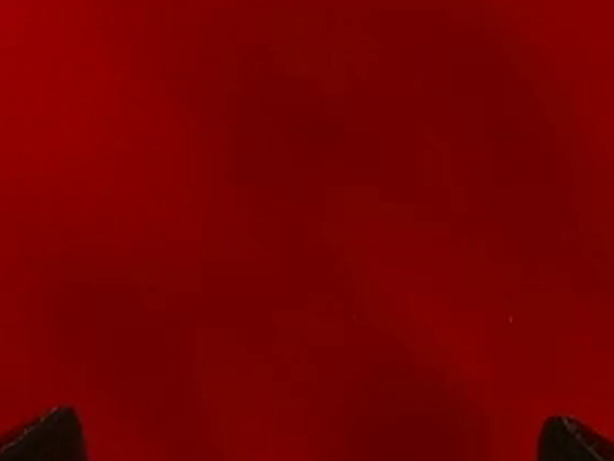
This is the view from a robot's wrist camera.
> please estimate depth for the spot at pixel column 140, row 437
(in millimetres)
198
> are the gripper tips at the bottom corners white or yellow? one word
Dark
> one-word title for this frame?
Red
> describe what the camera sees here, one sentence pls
A plain deep red surface with soft darker patches fills the view, with two dark gripper tips poking in at the bottom corners.
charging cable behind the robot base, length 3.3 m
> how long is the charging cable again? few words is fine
3.3 m long
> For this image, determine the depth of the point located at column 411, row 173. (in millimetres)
179
